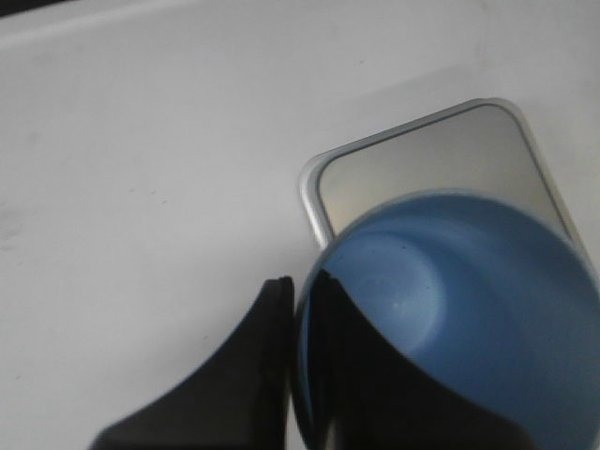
**Identify the one closer to the camera: the point at <473, 51> or the point at <312, 282>.**
The point at <312, 282>

**For this image, determine the depth of the point at <300, 377>. Round it.**
~11 cm

**Who is nearer to the camera, the point at <482, 278> or the point at <352, 194>?**
The point at <482, 278>

**What's the distance to the point at <46, 29> from the camera position? Round it.**
~30 cm

**Distance between the point at <389, 173> and the point at <473, 51> please
Round it.**
~13 cm

**The point at <389, 173> — depth? Round it.**
~27 cm

